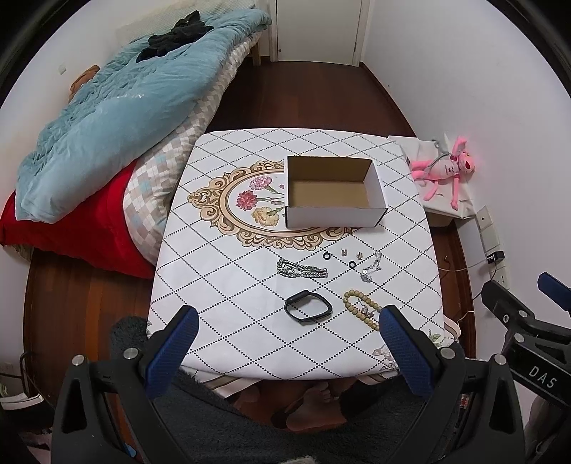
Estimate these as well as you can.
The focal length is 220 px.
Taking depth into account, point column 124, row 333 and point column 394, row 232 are 56.7 centimeters apart.
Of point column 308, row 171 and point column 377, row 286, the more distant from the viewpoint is point column 308, row 171.
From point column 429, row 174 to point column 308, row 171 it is 68.2 centimeters.
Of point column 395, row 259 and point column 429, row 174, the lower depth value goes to point column 395, row 259.
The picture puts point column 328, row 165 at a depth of 41.3 centimeters.
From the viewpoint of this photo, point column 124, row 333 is 30.2 centimeters away.
